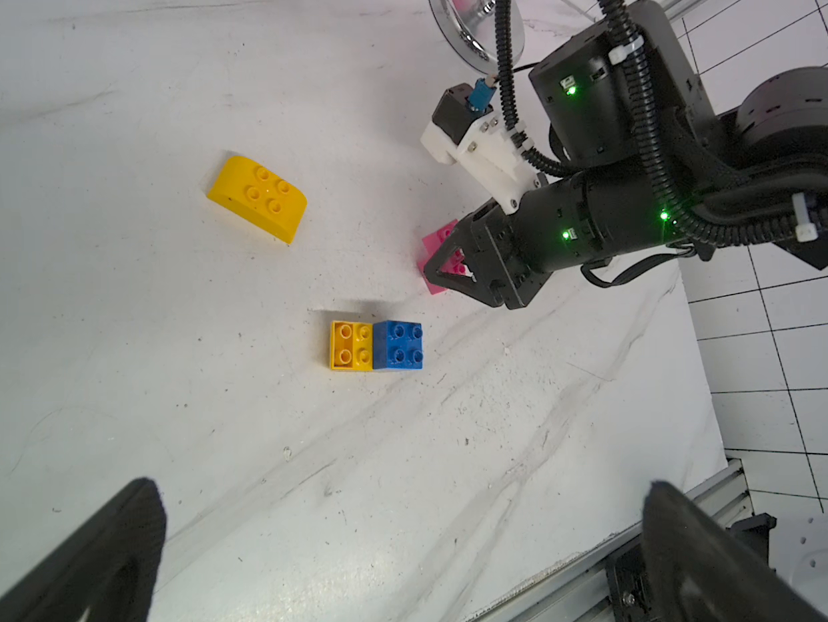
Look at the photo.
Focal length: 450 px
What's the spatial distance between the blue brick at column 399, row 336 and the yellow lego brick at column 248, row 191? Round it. 6 inches
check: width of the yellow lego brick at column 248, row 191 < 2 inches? yep
